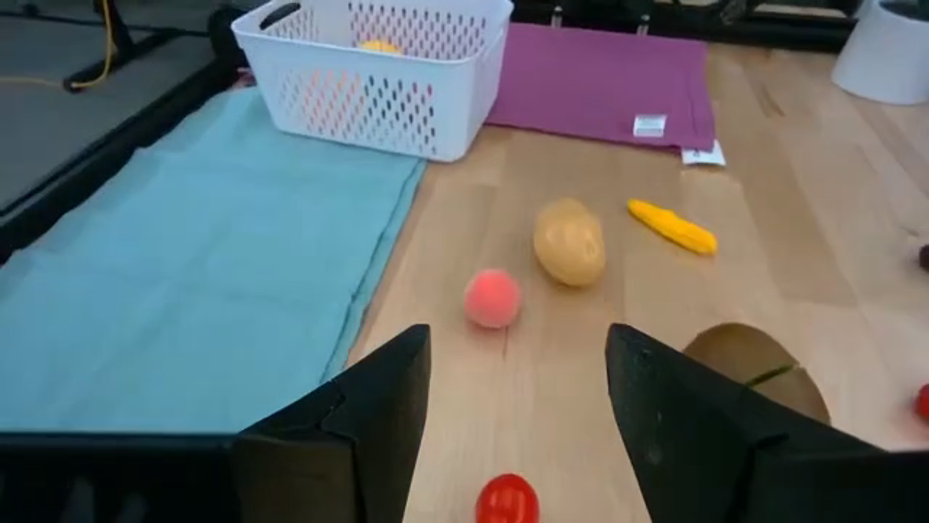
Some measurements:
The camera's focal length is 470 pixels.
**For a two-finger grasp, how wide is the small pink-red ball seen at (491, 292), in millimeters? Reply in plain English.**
In reality, the small pink-red ball seen at (491, 292) is 29 mm wide.

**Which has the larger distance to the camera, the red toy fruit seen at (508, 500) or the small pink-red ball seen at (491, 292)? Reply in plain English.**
For the red toy fruit seen at (508, 500) versus the small pink-red ball seen at (491, 292), the deeper object is the small pink-red ball.

